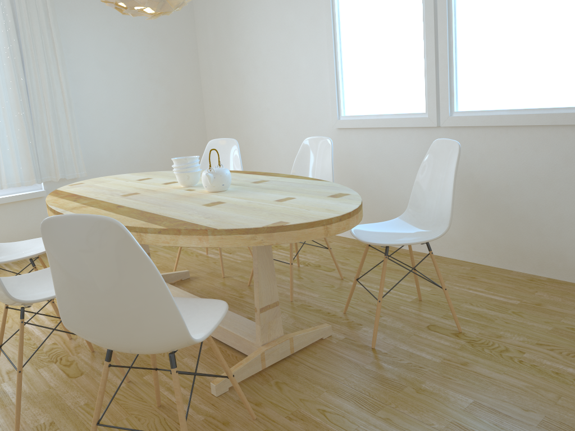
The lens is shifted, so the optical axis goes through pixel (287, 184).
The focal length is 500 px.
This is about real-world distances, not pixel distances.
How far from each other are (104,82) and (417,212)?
3.28 m

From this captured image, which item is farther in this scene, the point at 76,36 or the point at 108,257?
the point at 76,36

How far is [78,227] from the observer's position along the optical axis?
49.9 inches

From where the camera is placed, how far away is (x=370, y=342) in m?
2.32

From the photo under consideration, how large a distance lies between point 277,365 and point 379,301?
543 mm

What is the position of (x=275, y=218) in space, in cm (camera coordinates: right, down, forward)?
(-4, 12, 180)

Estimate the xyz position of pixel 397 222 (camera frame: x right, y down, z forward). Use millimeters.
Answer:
(576, 201, 2608)

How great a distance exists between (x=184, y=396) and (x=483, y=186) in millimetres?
2162

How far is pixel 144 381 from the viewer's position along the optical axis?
7.01ft

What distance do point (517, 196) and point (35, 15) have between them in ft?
12.8

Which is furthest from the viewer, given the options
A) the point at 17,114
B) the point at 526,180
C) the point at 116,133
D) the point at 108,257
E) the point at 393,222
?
the point at 116,133

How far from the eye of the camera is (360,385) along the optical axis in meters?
1.98

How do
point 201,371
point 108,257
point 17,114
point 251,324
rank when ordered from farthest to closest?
point 17,114
point 251,324
point 201,371
point 108,257

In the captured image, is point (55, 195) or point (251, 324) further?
point (55, 195)

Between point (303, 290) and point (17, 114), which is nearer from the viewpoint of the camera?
point (303, 290)

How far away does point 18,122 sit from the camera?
13.2 feet

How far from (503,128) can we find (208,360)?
6.97ft

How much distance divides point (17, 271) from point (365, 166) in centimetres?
281

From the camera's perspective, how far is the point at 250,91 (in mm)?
4677

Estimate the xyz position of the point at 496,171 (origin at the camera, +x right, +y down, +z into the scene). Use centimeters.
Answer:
(128, -8, 304)

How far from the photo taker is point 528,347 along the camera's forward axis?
2.17 m

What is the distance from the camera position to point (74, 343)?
100 inches

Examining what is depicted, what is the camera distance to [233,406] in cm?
192
